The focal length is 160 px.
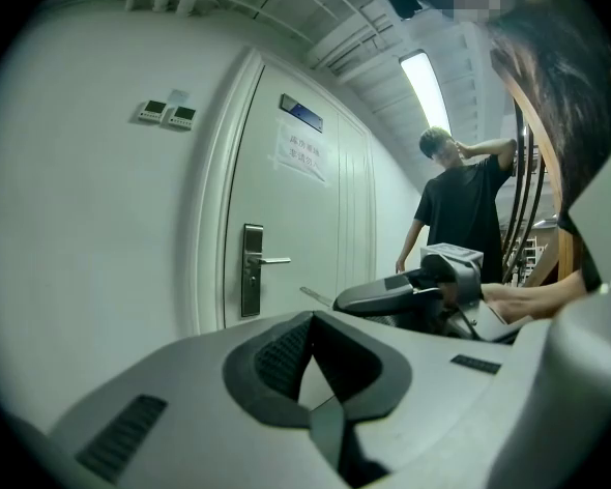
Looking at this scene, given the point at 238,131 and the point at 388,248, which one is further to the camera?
the point at 388,248

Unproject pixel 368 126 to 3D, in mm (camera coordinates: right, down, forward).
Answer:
(574, -1084, 1161)

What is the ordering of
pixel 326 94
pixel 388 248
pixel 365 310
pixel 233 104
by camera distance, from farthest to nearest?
pixel 388 248
pixel 326 94
pixel 233 104
pixel 365 310

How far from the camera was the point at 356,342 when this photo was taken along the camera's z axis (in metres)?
0.068

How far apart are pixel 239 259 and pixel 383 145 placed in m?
1.727

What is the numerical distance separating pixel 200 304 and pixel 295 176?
1.986 feet

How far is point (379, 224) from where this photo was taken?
46.50 inches

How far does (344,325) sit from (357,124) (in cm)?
139.8

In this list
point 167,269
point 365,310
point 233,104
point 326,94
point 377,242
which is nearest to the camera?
point 365,310

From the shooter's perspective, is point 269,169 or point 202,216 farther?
point 269,169

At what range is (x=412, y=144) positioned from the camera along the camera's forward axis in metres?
1.641

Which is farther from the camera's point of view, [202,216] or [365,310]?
[202,216]

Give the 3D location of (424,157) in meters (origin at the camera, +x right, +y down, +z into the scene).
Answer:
(1.833, -1.327, 1.851)

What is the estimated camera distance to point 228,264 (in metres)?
0.488

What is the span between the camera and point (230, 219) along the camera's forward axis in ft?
1.607

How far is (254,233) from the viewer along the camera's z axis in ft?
1.759

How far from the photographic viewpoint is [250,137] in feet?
1.689

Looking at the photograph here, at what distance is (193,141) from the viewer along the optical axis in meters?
0.392

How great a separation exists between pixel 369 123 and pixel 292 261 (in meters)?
1.484

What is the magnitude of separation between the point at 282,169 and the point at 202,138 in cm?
32.5

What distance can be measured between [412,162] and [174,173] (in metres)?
2.912

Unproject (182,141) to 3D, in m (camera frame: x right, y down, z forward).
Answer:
(-0.400, -0.327, 0.371)

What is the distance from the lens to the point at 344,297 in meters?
0.148
